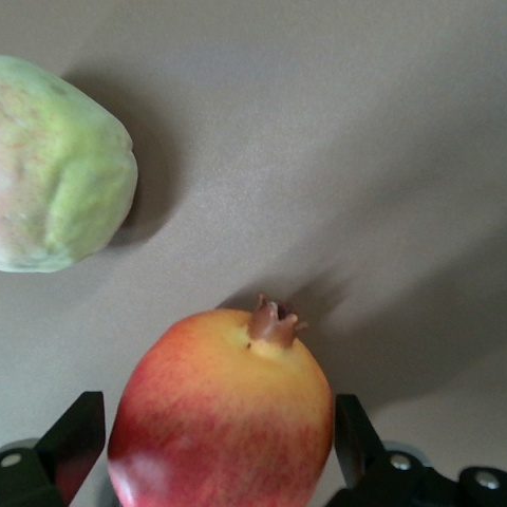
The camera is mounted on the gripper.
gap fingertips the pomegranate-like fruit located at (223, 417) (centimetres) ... 4.8
